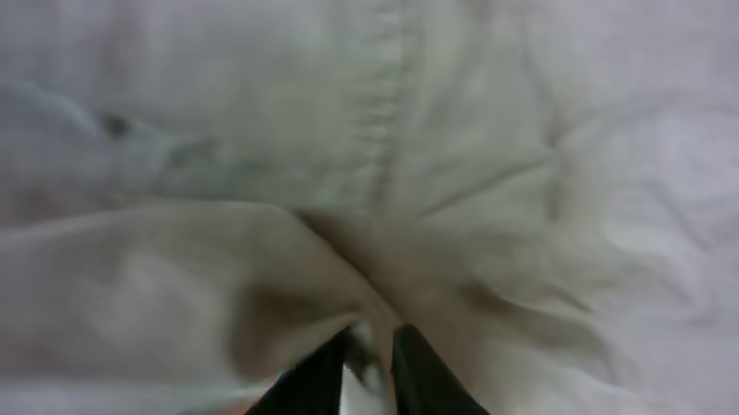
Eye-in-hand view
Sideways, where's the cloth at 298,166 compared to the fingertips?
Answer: 3.6 centimeters to the left
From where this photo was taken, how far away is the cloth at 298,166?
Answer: ~19.9 centimeters
